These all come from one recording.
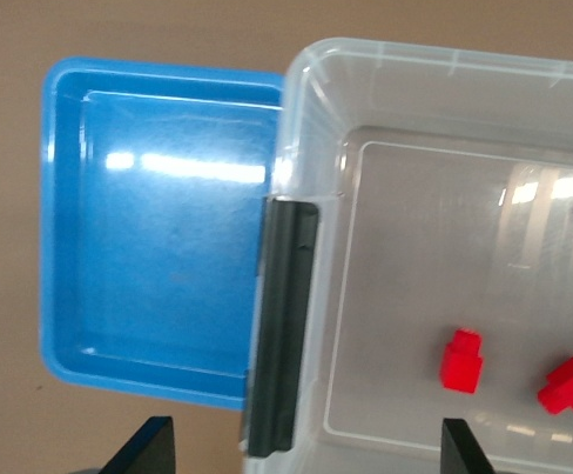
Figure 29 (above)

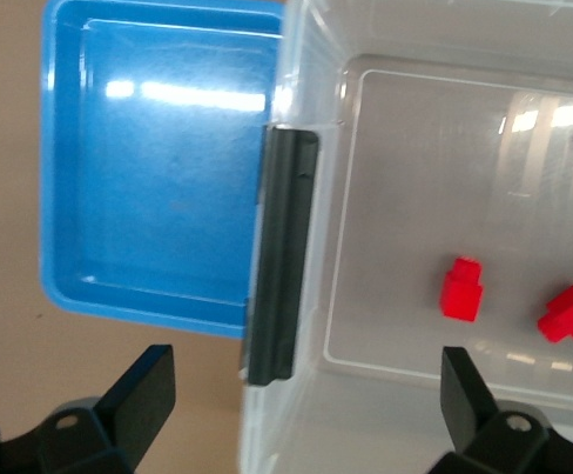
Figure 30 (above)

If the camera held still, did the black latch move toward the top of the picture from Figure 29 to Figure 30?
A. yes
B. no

A

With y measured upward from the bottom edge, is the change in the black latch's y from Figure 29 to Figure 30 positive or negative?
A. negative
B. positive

B

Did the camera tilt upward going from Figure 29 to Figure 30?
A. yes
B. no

B

